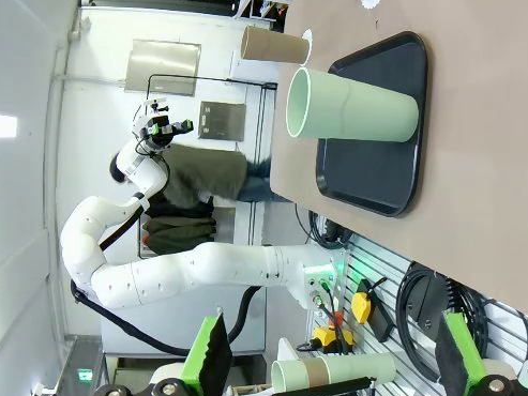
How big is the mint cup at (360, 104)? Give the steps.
Physical span ≈ 17.1 cm
Edges: (287, 102), (417, 107)
Span in pixels = √((417 - 287)² + (107 - 102)²) = 130 px
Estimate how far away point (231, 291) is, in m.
4.41
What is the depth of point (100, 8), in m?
3.50
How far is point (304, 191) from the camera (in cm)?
89.4
